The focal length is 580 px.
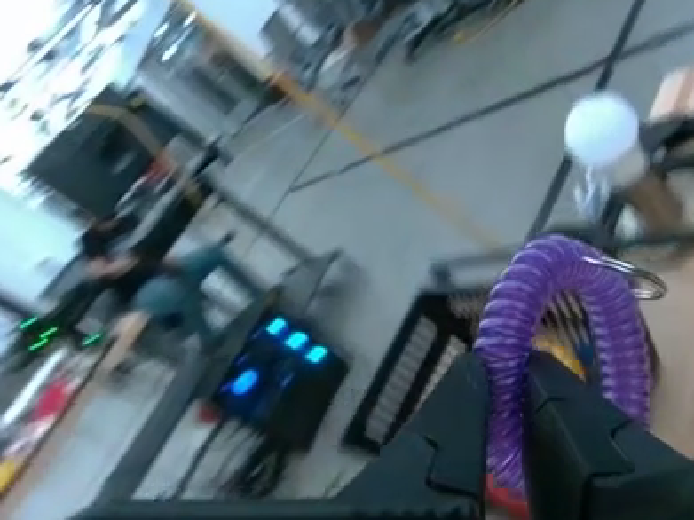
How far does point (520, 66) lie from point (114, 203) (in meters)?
2.214

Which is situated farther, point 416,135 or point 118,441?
point 416,135

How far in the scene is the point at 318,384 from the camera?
8.282ft

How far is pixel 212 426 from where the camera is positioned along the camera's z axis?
2691 millimetres

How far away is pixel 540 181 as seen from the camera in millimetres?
2306

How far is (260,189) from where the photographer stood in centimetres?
583.1

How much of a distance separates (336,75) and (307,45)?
1.240 ft

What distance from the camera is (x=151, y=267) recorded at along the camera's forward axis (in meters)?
2.746

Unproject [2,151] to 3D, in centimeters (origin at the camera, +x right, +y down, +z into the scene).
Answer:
(-250.0, -79.1, 459.3)

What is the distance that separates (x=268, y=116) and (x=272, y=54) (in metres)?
0.826

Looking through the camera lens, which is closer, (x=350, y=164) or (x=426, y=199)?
(x=426, y=199)

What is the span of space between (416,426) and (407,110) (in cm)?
431.6

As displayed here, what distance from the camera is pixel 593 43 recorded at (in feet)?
8.754

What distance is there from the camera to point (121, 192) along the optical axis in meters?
2.707

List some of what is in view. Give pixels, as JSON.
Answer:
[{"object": "purple ring", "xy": [551, 329]}]

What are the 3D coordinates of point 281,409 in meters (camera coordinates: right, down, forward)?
(-0.265, 0.618, 2.425)

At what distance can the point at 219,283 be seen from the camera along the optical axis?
3021 mm

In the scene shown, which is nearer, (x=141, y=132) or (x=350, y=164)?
(x=141, y=132)
